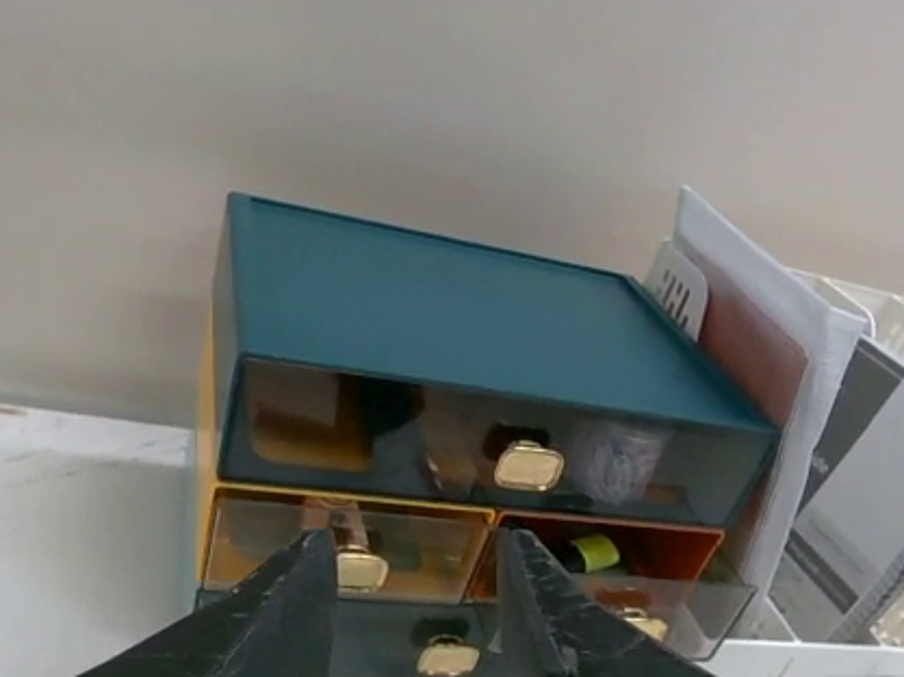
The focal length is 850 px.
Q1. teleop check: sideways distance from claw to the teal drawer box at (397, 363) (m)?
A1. 0.018 m to the left.

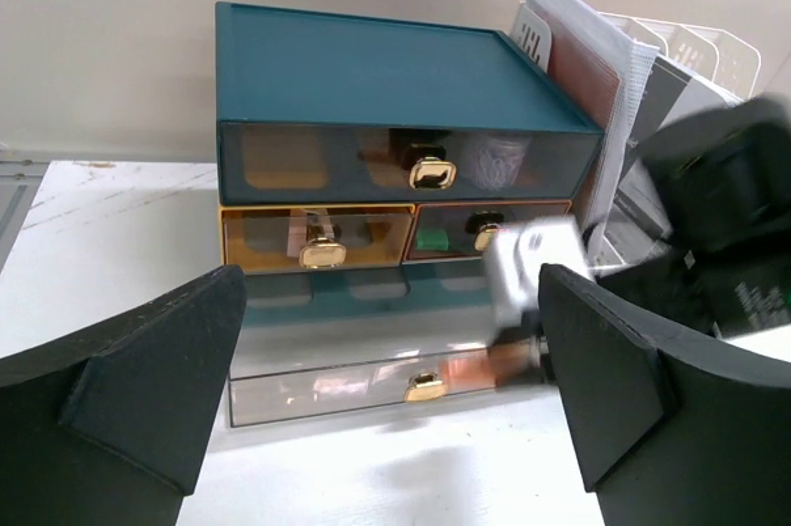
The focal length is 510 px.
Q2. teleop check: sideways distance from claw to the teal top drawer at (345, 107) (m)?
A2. 0.042 m to the left.

